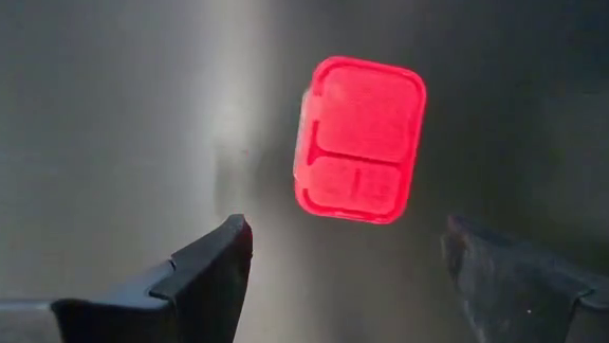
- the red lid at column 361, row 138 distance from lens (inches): 5.2
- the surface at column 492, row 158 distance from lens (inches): 8.9
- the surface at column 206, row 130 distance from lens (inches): 8.4
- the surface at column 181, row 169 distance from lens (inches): 8.4
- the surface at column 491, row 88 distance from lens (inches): 8.7
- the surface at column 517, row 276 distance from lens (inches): 2.8
